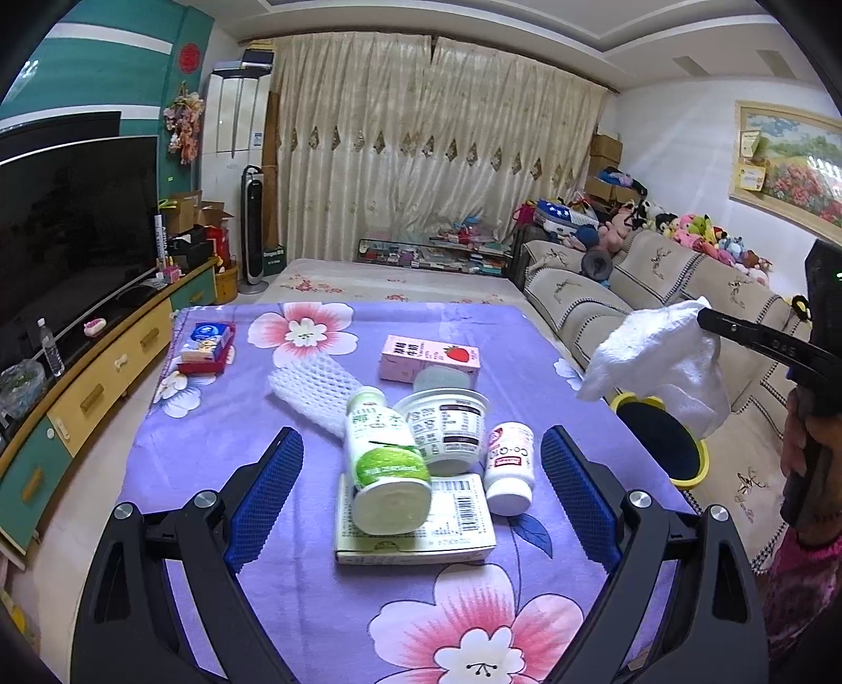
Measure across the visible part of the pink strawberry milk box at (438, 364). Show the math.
Actual size ~ 12.1 cm
Edge pixels: (381, 356), (479, 370)
Apparent size = sqrt((479 - 381)**2 + (370 - 356)**2) = 99 px
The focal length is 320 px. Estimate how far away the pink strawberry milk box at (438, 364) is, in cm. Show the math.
Distance = focal length * actual size / apparent size = 320 * 12.1 / 99 = 39.1 cm
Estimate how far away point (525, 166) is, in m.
2.501
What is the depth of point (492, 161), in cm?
250.6
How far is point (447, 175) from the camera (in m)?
2.601
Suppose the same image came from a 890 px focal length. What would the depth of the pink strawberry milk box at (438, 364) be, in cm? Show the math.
Distance = focal length * actual size / apparent size = 890 * 12.1 / 99 = 108.8 cm
